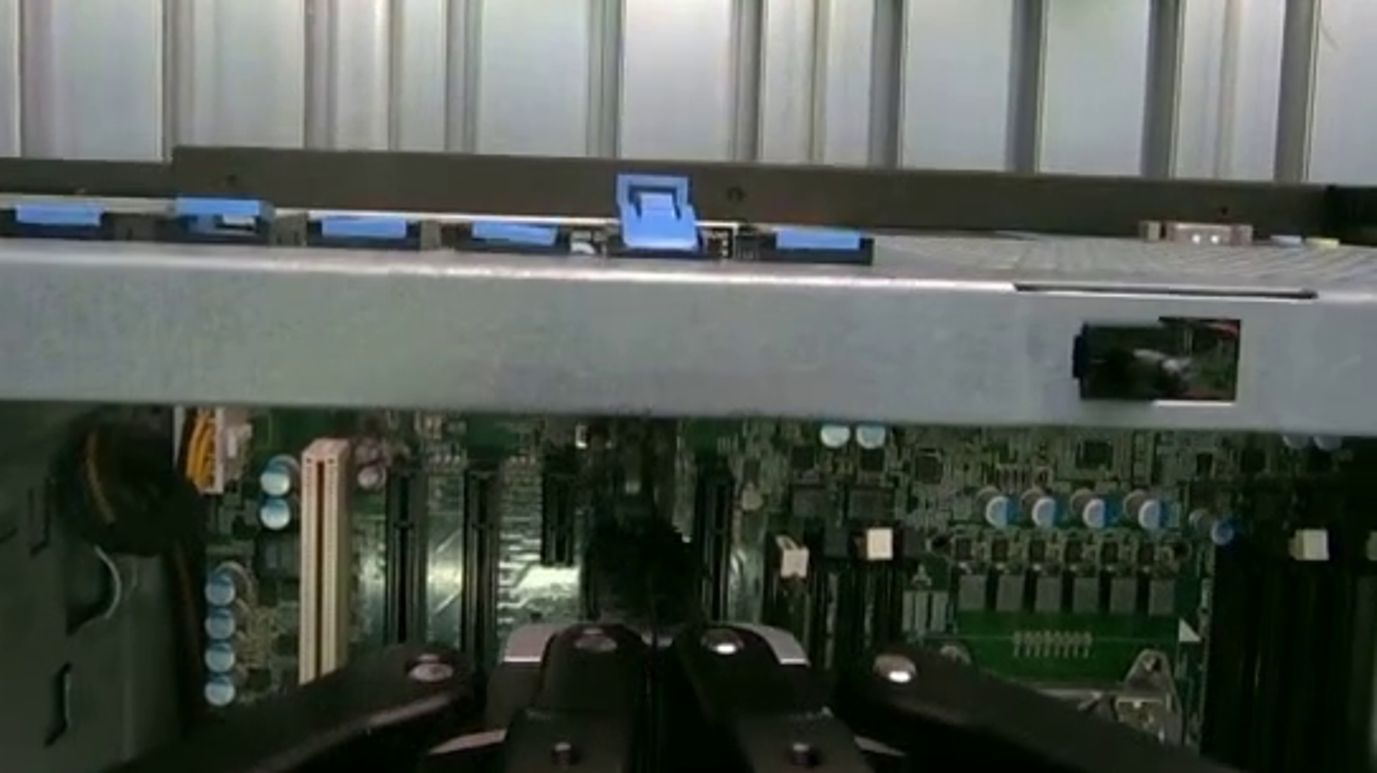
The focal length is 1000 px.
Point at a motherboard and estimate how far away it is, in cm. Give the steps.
Pixel: (1043, 556)
Edge pixels: (207, 556), (1210, 588)
Apparent span = √((1210 - 207)² + (588 - 556)²) = 1004 px
Physical span ≈ 27.4 cm
Distance from the camera = focal length · physical span / apparent span = 1000 · 27.4 / 1004 = 27.3 cm
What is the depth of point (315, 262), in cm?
11.3
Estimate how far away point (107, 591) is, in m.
0.228
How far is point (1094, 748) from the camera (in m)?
0.085
